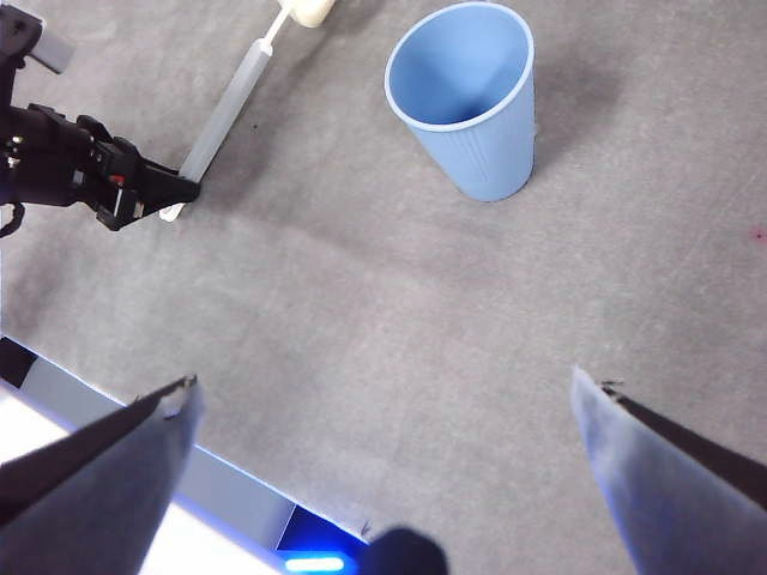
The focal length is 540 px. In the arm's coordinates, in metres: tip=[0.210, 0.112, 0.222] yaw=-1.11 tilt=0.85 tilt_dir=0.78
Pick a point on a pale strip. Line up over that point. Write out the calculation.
Pale strip: at (228, 110)
Where the gripper would land: (508, 472)
Error right in the image ≈ -0.227 m
Error up in the image ≈ 0.317 m
Image right, in the arm's axes = (cos(yaw), sin(yaw)) = (cos(-1.11), sin(-1.11)) = (0.445, -0.896)
Image up, in the arm's axes = (-sin(yaw), cos(yaw)) = (0.896, 0.445)
Move = error right × image right + error up × image up = -0.227 × (0.445, -0.896) + 0.317 × (0.896, 0.445) = (0.183, 0.344) m
Goal = tip + move = (0.210, 0.112) + (0.183, 0.344) = (0.393, 0.456) m
Distance to move = √(0.183² + 0.344²) = 0.390 m
Lined up before moving (within 0.02 m)? 0.390 ≥ 0.02, so no
